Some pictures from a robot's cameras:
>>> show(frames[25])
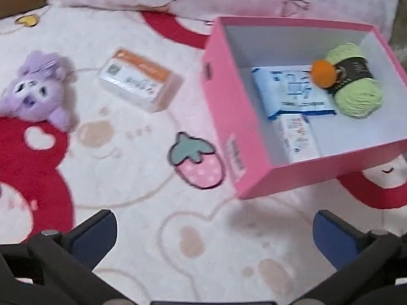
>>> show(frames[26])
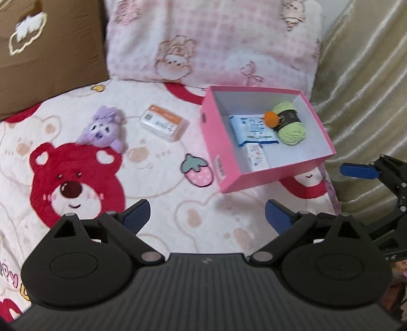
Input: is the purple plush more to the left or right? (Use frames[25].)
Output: left
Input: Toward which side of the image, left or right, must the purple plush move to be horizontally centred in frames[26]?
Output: right
